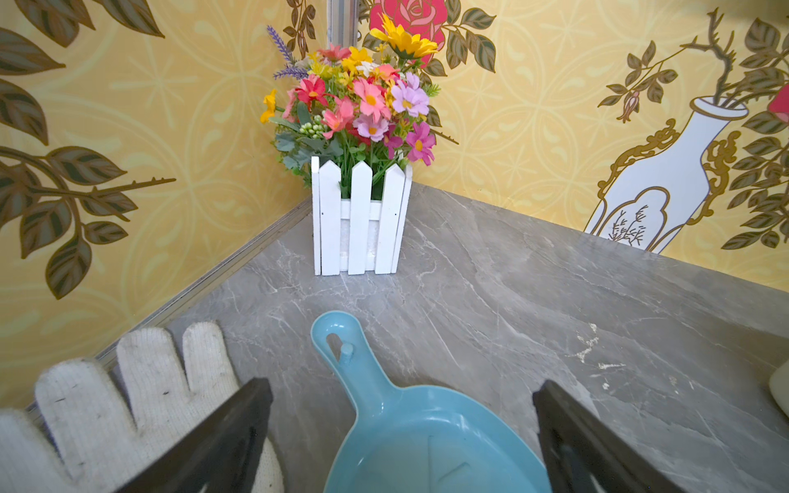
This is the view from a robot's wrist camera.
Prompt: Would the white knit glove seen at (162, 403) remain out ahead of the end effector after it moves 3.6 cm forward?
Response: yes

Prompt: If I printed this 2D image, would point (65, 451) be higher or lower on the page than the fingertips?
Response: lower

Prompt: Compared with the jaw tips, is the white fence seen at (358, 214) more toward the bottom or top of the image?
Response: top

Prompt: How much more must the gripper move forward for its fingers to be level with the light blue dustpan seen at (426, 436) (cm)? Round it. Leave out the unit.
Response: 5

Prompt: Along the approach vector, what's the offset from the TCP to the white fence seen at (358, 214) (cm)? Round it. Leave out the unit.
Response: 18

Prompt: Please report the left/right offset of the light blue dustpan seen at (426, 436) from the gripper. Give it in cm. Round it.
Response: 2 right

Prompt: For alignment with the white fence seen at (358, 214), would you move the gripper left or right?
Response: left

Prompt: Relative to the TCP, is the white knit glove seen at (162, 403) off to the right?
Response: no

